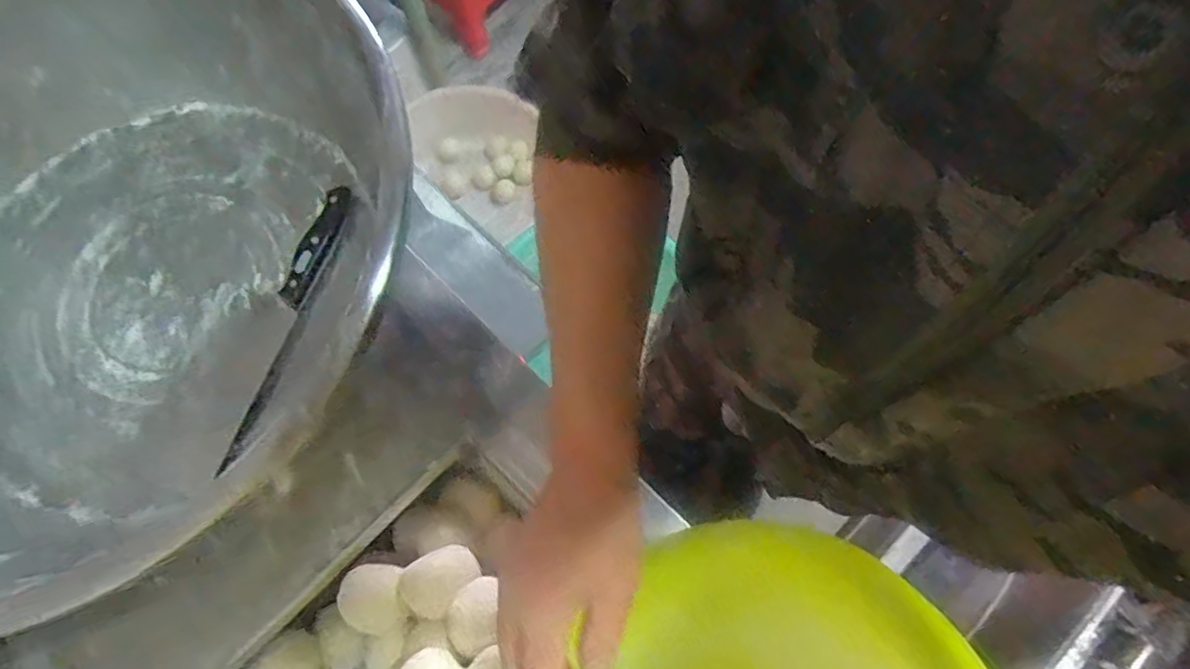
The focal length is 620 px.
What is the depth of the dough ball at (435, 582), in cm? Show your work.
Opposite edges: (408, 608), (468, 548)
Physical size across the view ≈ 7.0 cm
Size in pixels = √((468 - 408)² + (608 - 548)²) = 85 px
Distance from the camera = focal length × physical size / size in pixels = 620 × 7.0 / 85 = 51.1 cm
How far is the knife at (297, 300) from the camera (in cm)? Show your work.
Opposite edges: (345, 185), (215, 478)
Physical size across the view ≈ 29.1 cm
Size in pixels = √((345 - 215)² + (478 - 185)²) = 321 px
Distance from the camera = focal length × physical size / size in pixels = 620 × 29.1 / 321 = 56.2 cm
